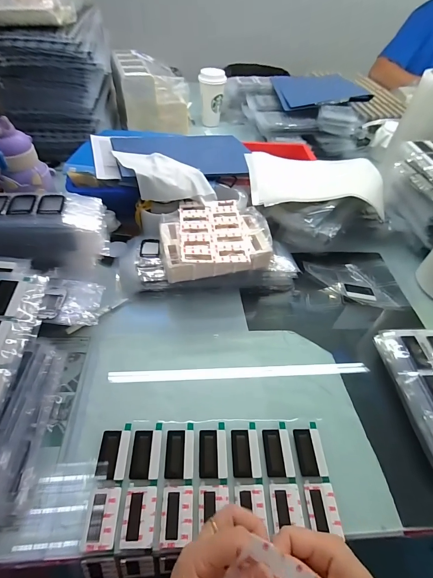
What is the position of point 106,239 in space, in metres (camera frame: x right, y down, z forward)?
(-0.197, -0.088, 0.529)

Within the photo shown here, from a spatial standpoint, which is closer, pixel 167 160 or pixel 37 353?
pixel 37 353

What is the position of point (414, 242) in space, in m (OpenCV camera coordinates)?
(0.418, -0.098, 0.630)

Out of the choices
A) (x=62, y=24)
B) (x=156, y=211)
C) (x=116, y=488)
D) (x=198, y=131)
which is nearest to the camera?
(x=116, y=488)

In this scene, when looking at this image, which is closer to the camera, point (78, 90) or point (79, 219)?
point (79, 219)

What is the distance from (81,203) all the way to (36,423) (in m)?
0.329

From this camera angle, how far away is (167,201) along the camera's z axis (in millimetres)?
571

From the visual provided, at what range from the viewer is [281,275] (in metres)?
0.542

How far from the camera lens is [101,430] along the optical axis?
0.368 metres

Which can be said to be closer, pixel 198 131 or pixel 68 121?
pixel 68 121

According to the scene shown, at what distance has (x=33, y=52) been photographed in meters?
0.692

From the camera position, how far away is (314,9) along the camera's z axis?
2099 millimetres

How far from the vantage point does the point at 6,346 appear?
0.333 m

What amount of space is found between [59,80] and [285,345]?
832 mm

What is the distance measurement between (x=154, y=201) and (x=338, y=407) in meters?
0.470

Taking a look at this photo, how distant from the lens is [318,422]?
39.2 cm

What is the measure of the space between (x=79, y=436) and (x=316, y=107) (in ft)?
3.237

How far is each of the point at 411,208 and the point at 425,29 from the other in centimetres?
136.9

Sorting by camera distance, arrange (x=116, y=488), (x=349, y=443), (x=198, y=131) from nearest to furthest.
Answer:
(x=116, y=488)
(x=349, y=443)
(x=198, y=131)

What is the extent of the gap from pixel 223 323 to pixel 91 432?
25.4 centimetres

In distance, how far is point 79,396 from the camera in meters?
0.400

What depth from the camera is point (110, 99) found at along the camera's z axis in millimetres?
1015

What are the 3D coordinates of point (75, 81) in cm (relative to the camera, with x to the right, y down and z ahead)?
(-35.4, -51.8, 75.0)
